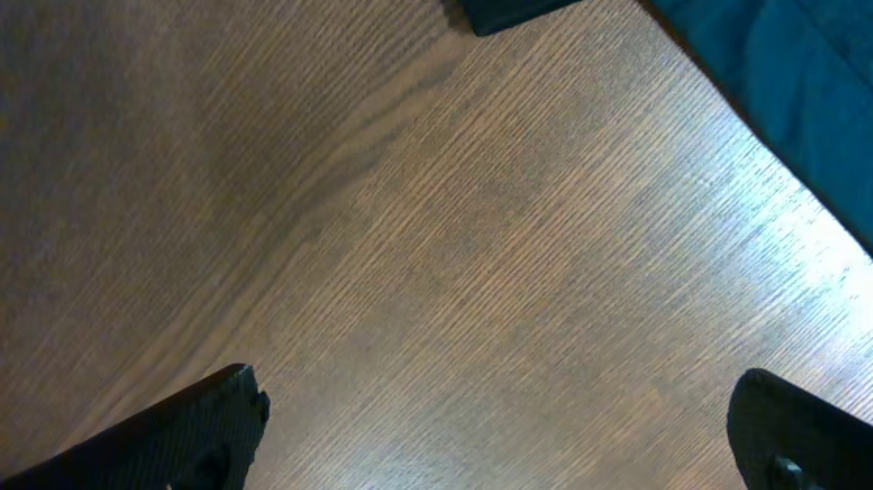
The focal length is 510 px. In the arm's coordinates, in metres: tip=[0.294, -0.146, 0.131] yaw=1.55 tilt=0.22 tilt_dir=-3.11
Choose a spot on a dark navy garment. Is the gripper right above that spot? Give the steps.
Dark navy garment: pixel (834, 19)
Where the gripper would land: (500, 219)
Offset right in the picture ≈ 0.140 m
Offset up in the picture ≈ 0.089 m
Picture right, in the arm's axes = (cos(yaw), sin(yaw)) = (cos(1.55), sin(1.55)) = (0.021, 1.000)
Picture up, in the arm's axes = (-sin(yaw), cos(yaw)) = (-1.000, 0.021)
Move = offset right × picture right + offset up × picture up = 0.140 × (0.021, 1.000) + 0.089 × (-1.000, 0.021) = (-0.086, 0.142) m
Target = tip + move = (0.294, -0.146) + (-0.086, 0.142) = (0.208, -0.004) m
Length of the move = √((-0.086)² + 0.142²) = 0.166 m
Lined up (within 0.02 m)? 0.166 ≥ 0.02, so no
